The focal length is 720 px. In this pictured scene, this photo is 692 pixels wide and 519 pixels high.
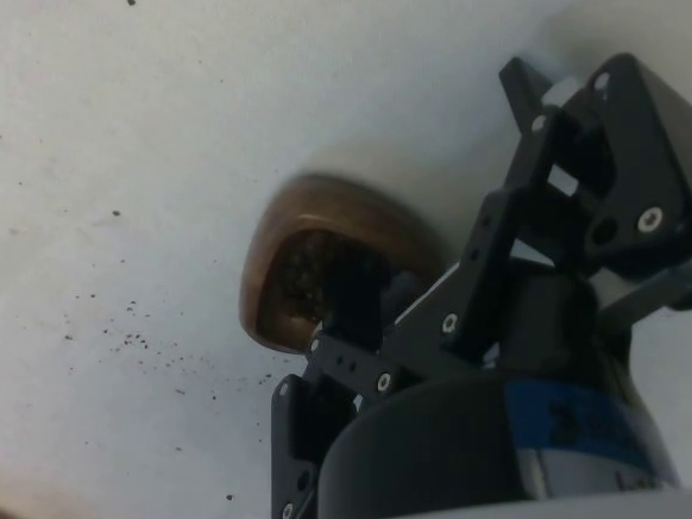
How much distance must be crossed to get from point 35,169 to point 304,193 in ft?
0.344

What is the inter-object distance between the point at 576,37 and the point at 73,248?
0.694 feet

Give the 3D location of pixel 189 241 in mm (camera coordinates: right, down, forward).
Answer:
(-64, -8, 297)

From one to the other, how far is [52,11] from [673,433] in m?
0.336

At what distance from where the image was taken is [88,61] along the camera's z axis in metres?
0.241

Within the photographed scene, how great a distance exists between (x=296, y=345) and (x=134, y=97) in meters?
0.129

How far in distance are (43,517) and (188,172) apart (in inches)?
13.48

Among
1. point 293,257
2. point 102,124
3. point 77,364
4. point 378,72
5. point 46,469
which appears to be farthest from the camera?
point 46,469

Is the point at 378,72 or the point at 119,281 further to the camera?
the point at 119,281

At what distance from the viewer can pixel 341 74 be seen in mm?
238

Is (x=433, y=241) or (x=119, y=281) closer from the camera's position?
(x=433, y=241)

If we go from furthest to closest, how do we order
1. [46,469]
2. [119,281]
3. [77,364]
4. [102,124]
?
[46,469]
[77,364]
[119,281]
[102,124]

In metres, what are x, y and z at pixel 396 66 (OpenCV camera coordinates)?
(0.016, -0.062, 0.234)

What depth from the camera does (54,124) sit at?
0.261 metres

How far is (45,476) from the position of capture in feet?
1.488

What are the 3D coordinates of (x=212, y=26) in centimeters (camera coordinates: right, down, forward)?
(-4.2, -7.3, 22.9)

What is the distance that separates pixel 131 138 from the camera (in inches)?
10.33

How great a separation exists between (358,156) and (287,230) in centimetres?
3.7

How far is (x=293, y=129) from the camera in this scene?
25.4cm

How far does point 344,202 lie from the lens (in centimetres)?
26.0

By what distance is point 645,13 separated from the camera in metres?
0.216

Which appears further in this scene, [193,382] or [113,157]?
[193,382]

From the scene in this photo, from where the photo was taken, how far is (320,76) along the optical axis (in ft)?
0.784
